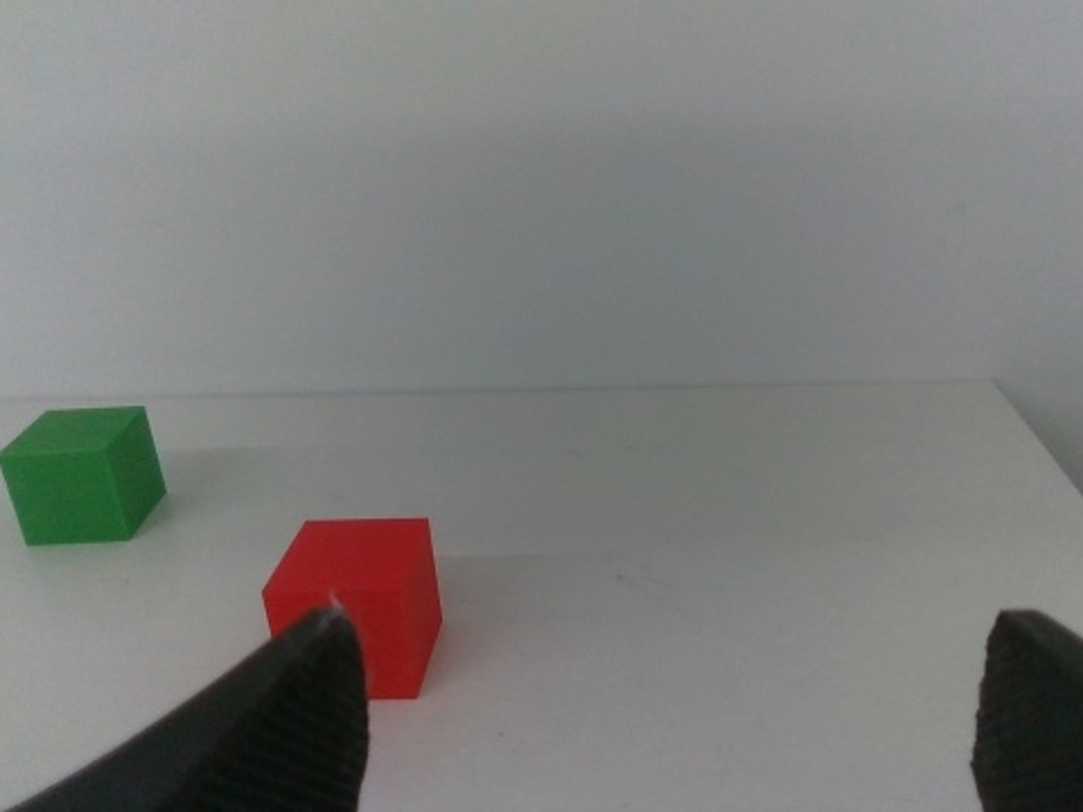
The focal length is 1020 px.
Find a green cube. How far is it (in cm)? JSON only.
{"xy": [84, 477], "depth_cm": 49.5}
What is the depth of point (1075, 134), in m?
0.599
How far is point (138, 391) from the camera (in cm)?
69.3
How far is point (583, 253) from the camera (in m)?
0.642
